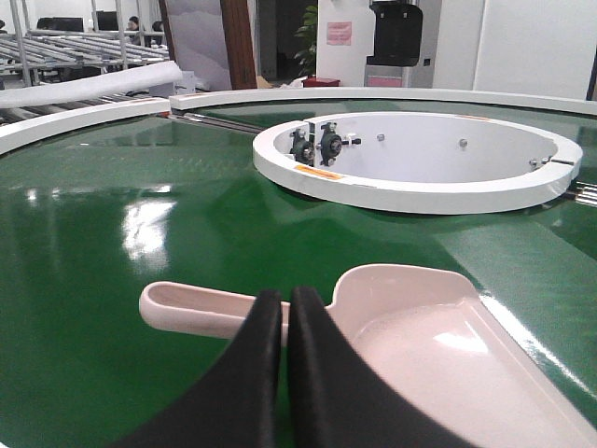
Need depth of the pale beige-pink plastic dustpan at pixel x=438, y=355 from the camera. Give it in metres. 0.367 metres
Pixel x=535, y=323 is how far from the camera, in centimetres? 40.3 centimetres
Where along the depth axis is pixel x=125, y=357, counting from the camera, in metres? 0.364 metres
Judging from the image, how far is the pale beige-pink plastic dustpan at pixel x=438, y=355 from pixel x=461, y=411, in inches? 2.2 inches
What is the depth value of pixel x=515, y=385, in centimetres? 33.6 centimetres
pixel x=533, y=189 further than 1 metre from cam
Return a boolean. False
